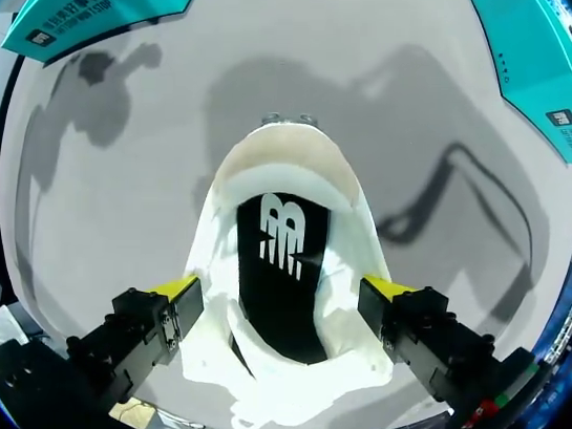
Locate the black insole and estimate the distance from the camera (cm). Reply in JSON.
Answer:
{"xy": [281, 274], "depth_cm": 15.0}

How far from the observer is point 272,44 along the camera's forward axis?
0.160 m

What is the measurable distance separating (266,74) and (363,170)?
118mm

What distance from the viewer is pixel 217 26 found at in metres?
0.156

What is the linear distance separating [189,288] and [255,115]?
142 mm

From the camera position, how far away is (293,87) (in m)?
0.167

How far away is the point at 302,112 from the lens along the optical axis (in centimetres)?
17.0

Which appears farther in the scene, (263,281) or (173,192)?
(173,192)

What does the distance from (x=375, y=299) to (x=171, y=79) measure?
0.238m

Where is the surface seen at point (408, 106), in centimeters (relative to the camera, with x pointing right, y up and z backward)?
(11.5, 9.8, -16.6)

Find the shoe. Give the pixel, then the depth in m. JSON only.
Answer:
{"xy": [288, 306], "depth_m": 0.151}

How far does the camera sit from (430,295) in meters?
0.073

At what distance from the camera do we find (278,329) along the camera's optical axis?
0.494 feet

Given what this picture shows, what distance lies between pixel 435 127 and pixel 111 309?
1.402 feet

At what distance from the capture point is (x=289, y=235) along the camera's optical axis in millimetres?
144

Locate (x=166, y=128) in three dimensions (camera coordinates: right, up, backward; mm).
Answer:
(-110, 78, -173)

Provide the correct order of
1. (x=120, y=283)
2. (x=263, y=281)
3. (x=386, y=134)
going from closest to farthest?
(x=263, y=281) < (x=386, y=134) < (x=120, y=283)

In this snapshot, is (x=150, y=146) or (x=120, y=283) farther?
(x=120, y=283)

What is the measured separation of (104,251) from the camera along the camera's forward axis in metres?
0.192
